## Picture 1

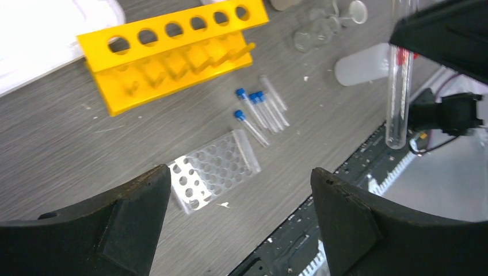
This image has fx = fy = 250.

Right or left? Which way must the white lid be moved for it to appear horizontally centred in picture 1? right
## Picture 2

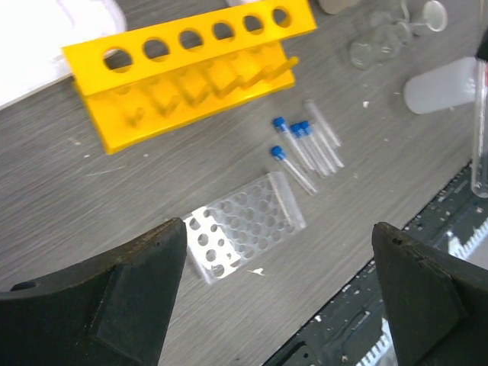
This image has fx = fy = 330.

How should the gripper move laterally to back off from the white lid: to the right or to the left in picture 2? right
